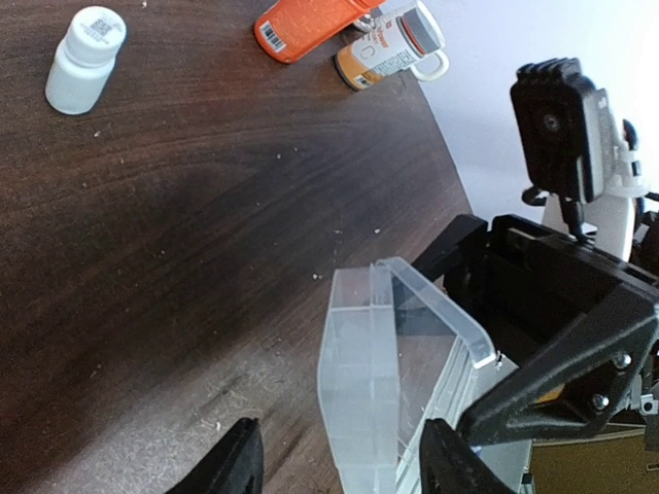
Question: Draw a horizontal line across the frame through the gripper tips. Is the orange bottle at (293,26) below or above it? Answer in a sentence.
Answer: In the frame, the orange bottle at (293,26) is above the gripper tips.

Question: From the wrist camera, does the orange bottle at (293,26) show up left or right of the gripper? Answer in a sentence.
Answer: The side of the gripper that the orange bottle at (293,26) is on is the left.

